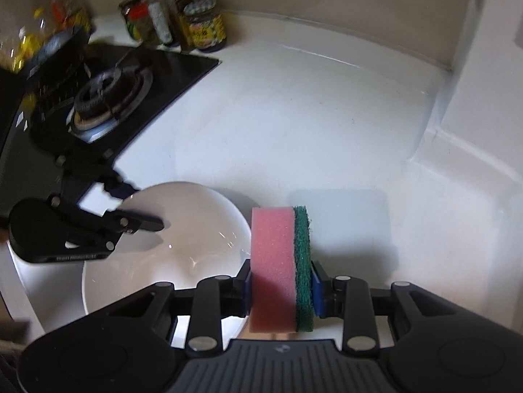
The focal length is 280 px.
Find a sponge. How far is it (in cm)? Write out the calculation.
Location: (281, 267)
Opposite edges: (281, 207), (281, 332)
Span in the image = 332 − 207 = 125 px
True span ≈ 6.1 cm
Depth = focal length × true span / span in the image = 280 × 6.1 / 125 = 13.7 cm
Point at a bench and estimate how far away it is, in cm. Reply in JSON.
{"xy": [308, 129], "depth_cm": 31.2}
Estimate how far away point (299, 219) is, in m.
0.137
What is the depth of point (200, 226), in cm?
22.4
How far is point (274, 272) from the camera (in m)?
0.125
